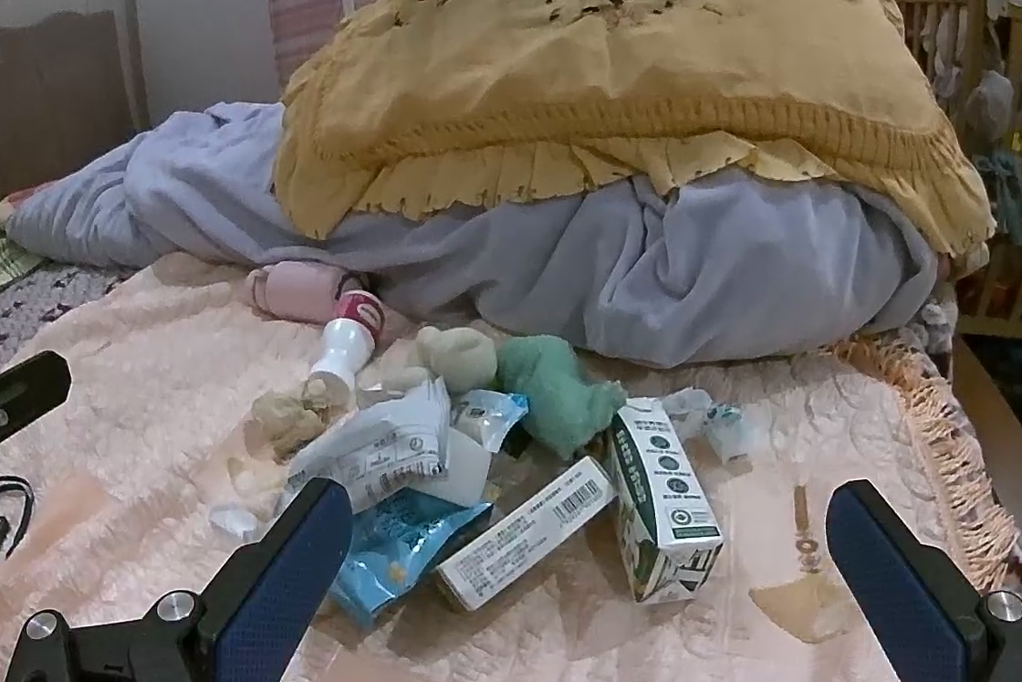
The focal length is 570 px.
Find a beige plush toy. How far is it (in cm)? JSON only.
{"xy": [453, 353], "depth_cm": 35.2}
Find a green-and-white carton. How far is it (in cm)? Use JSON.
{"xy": [663, 490], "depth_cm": 26.9}
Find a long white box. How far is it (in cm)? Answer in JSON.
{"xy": [526, 545], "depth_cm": 26.2}
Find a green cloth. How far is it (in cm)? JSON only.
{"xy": [563, 390], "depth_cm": 34.7}
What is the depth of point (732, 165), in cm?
36.5
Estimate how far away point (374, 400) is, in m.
0.33
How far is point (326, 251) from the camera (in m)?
0.53
